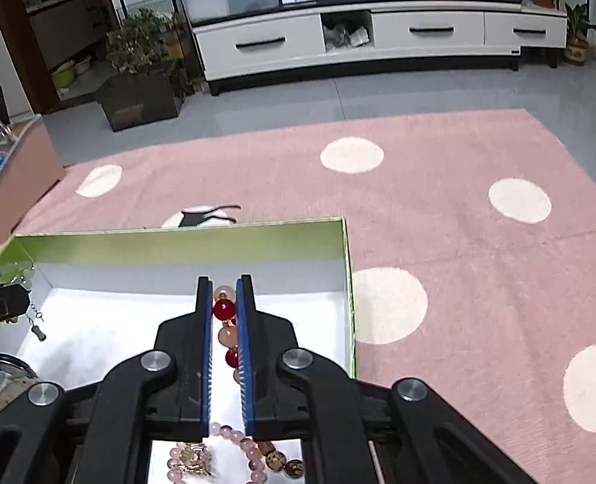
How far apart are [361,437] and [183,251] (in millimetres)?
213

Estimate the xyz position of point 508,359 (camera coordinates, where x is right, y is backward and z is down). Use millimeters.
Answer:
(146, -215, 83)

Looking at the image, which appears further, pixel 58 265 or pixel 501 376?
pixel 58 265

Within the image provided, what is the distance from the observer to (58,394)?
0.192 feet

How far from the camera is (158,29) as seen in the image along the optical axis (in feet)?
5.058

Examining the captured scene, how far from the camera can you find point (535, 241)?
11.12 inches

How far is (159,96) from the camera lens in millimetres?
1535

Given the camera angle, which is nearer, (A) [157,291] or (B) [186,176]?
(A) [157,291]

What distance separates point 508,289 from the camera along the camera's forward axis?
0.255 metres

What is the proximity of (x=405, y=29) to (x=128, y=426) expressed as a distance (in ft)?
5.961

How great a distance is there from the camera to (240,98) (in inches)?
65.18

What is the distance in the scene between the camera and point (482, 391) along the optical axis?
0.204 metres

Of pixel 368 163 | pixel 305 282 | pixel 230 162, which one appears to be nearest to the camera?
pixel 305 282

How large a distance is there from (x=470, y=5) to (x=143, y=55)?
5.473 feet

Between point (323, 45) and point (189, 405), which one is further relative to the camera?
point (323, 45)

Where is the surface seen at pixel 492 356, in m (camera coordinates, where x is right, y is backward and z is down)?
(0.135, -0.220, 0.080)

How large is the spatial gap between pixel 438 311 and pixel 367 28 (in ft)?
5.516

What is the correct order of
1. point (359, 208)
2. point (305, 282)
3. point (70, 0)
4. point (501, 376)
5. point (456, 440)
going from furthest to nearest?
point (70, 0), point (359, 208), point (305, 282), point (501, 376), point (456, 440)

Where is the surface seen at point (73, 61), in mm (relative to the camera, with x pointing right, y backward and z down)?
(-1929, -2538, -1563)

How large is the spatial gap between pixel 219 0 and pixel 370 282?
63.77 inches

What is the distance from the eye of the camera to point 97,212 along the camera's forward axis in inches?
15.23

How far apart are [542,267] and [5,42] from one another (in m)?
2.833

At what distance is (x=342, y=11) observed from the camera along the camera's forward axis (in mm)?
1506
